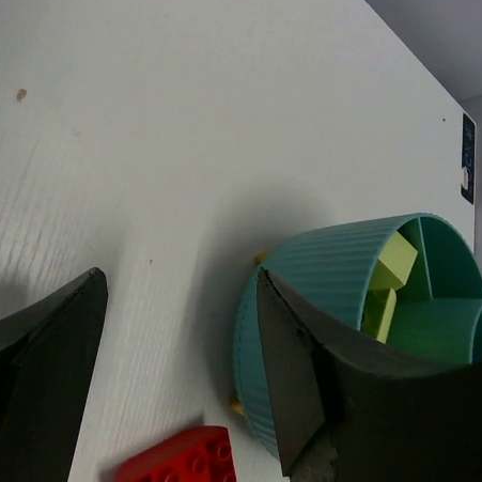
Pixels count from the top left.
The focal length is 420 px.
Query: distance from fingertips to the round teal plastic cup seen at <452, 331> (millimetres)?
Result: 125 mm
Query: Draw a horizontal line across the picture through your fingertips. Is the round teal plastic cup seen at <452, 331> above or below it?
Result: below
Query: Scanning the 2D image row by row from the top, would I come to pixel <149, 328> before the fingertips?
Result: no
